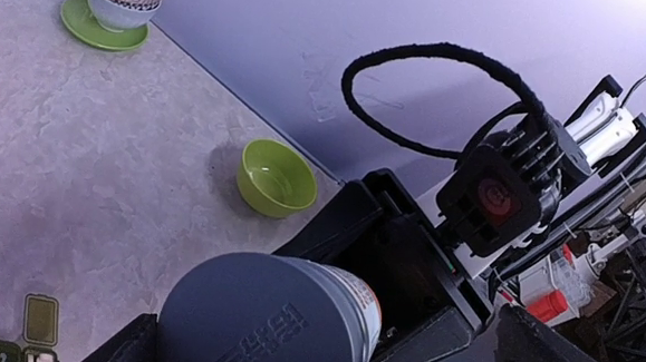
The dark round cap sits 0.024 m from the gripper's fingertips.
